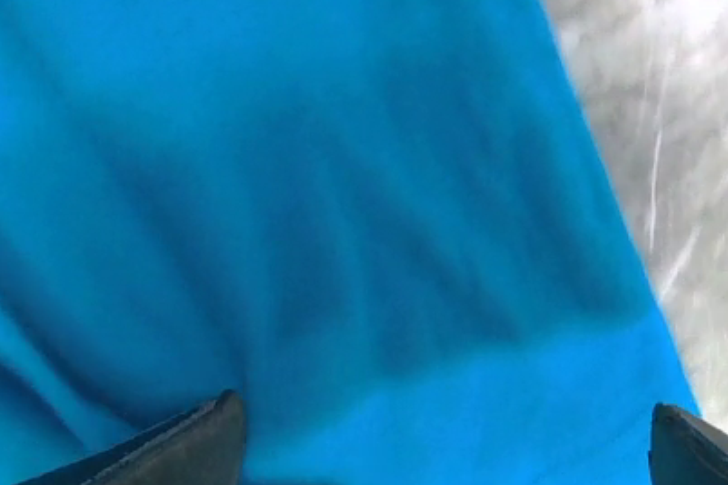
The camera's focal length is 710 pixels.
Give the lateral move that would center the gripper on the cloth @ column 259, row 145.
left 34 millimetres
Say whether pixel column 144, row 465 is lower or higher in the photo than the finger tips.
lower
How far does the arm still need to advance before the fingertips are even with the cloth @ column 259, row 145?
28 millimetres
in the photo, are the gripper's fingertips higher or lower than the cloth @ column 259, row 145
lower
